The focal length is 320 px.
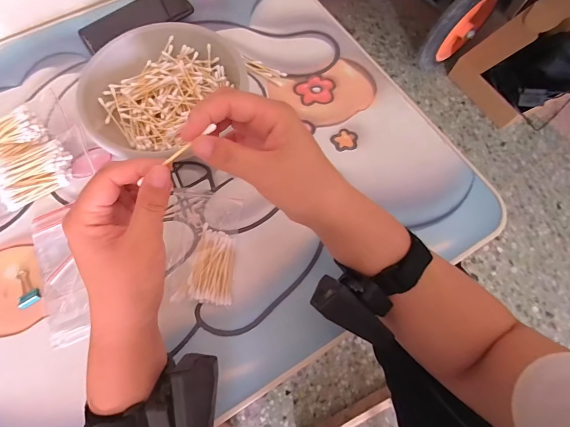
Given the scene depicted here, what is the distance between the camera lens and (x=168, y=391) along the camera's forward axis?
0.767 feet

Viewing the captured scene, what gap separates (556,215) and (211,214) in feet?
3.06

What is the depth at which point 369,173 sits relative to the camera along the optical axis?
40.8 cm

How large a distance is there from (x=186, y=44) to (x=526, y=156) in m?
0.96

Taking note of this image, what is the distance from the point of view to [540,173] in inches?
36.32

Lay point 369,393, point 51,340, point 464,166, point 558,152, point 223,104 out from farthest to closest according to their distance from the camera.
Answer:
1. point 558,152
2. point 369,393
3. point 464,166
4. point 51,340
5. point 223,104

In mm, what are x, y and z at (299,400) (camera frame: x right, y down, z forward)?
(32, 430, 783)

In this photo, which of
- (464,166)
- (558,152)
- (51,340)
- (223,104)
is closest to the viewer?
(223,104)

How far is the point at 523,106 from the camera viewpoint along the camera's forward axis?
2.905ft

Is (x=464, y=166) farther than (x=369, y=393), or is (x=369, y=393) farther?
(x=369, y=393)

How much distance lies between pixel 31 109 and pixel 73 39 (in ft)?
0.46

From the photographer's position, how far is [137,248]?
214 mm

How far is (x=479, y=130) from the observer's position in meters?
0.97

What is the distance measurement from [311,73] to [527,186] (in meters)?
0.78

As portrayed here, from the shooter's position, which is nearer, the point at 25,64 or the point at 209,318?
the point at 209,318

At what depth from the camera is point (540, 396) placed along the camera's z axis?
0.23 m

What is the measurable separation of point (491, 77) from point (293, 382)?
3.124 ft

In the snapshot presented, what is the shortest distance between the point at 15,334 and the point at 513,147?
1157 mm

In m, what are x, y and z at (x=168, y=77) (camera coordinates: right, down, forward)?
(-0.150, -0.175, 0.394)

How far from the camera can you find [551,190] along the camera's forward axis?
2.980 ft

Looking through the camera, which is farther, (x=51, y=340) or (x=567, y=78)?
(x=567, y=78)

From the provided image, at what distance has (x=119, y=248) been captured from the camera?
21.2cm

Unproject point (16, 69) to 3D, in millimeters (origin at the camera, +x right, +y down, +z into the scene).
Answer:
(-390, -210, 435)
